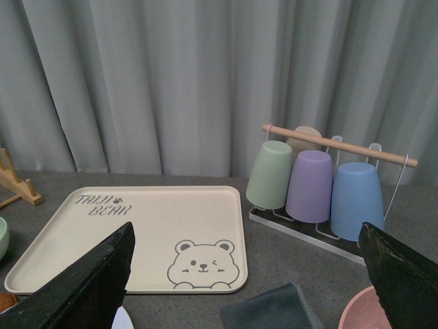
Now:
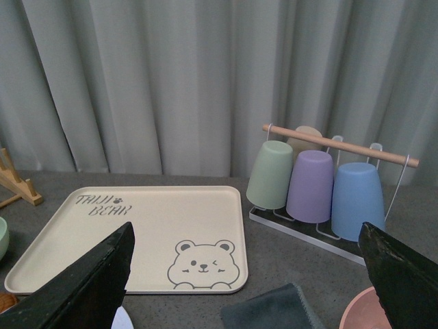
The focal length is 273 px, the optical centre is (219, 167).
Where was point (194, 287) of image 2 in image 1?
[193, 287]
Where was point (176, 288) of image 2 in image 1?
[175, 287]
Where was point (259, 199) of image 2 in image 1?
[259, 198]
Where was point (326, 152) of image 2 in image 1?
[326, 152]
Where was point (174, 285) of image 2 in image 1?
[174, 285]
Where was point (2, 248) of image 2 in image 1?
[1, 248]
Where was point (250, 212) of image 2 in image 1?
[250, 212]
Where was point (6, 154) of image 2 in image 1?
[6, 154]
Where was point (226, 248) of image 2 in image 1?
[226, 248]
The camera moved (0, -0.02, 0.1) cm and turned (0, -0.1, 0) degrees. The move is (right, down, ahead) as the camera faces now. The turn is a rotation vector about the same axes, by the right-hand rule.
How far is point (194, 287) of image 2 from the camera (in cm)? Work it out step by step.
Match in image 1: (193, 287)
Lens distortion: small
Corrected for the turn = (193, 287) rotated by (0, 0.1, 0) degrees = (193, 287)
Shift in x = 193 - 194 = -1 px, too small to triangulate
Depth: about 40.8 cm
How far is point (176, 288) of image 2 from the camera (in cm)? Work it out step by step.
Match in image 1: (175, 287)
Lens distortion: small
Corrected for the turn = (175, 287) rotated by (0, 0.1, 0) degrees = (175, 287)
Shift in x = 175 - 176 = -1 px, too small to triangulate
Depth: about 40.7 cm
